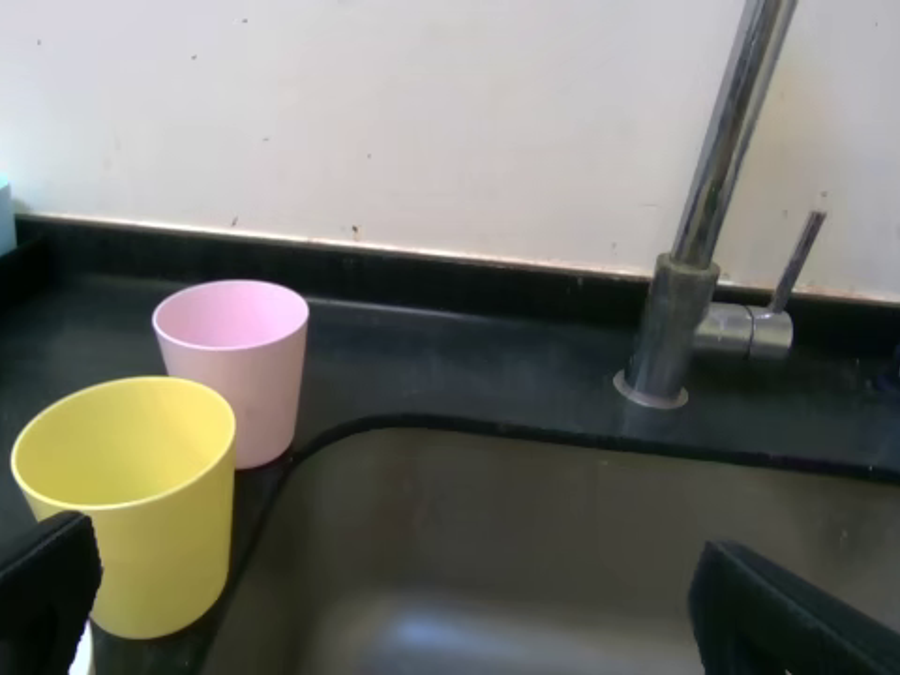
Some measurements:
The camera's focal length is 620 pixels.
Prompt: How far must the arm move sideways so the gripper is aligned with the faucet at 690,325, in cm? Just the number. Positive means right.
Response: 18.0

Prompt: my fingertips and the yellow cup at 124,456, less than 9 cm apart?
Response: no

Prompt: Left or right of the gripper: the pink cup at 229,325?
Response: left

